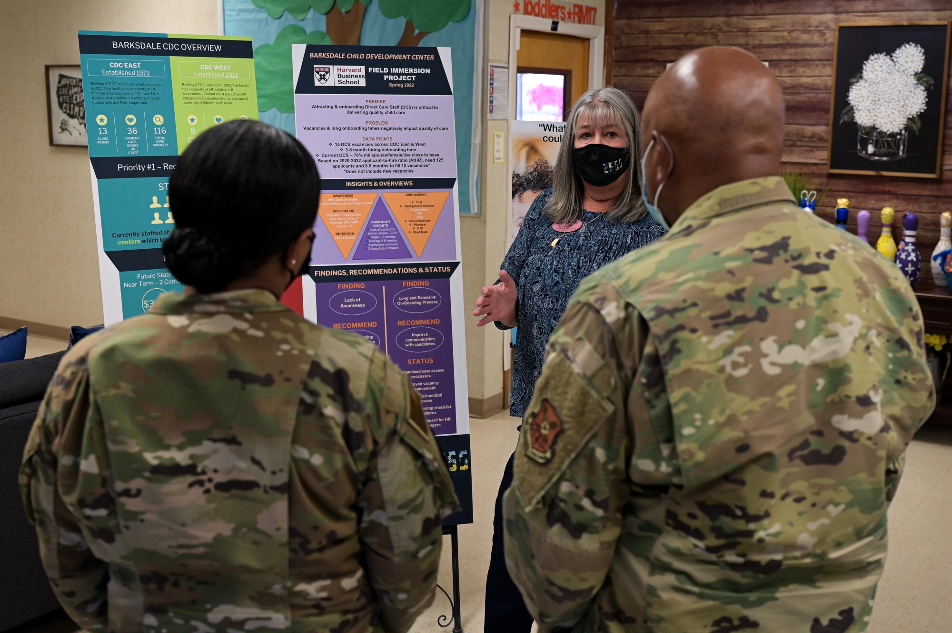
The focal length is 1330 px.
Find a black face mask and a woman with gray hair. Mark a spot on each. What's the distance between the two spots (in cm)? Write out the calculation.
Black face mask: at (600, 162), depth ~ 354.2 cm
Woman with gray hair: at (557, 270), depth ~ 356.3 cm
Offset in the image plane ~ 30.8 cm
Depth offset = 356.3 - 354.2 = 2.1 cm
Straight-line distance = sqrt(offset in the image plane**2 + depth offset**2) = sqrt(30.8**2 + 2.1**2) = 30.9 cm
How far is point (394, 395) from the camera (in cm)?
264.0
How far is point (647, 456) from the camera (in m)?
2.612
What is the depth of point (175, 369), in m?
2.577
